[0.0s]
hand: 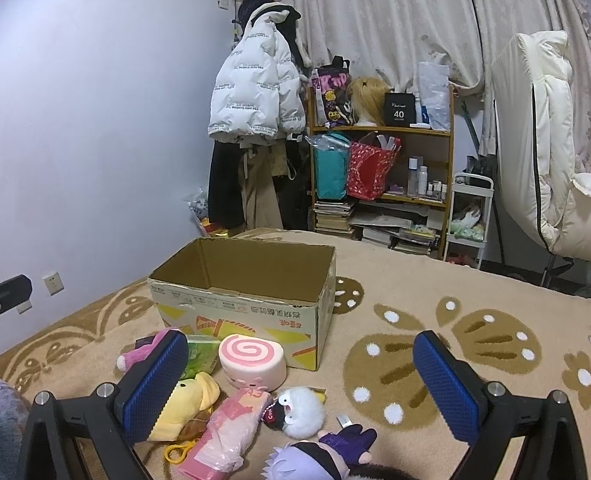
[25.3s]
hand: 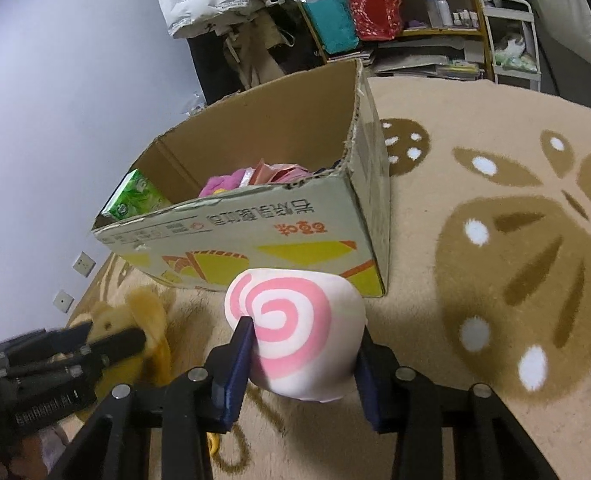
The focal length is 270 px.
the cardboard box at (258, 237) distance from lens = 0.139 metres
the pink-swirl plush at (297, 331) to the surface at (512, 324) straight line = 0.136 metres
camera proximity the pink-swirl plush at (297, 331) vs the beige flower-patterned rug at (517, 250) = the pink-swirl plush
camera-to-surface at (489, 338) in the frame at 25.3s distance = 0.121 metres
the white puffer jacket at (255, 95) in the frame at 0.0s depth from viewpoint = 1.003 metres
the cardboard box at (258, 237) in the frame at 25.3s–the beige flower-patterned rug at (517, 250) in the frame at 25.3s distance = 0.178 metres
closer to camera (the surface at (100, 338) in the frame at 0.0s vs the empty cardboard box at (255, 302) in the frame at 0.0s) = the empty cardboard box at (255, 302) in the frame at 0.0s
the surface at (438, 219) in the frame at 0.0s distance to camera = 1.159 metres
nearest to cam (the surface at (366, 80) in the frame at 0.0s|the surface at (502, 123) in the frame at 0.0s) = the surface at (502, 123) in the frame at 0.0s
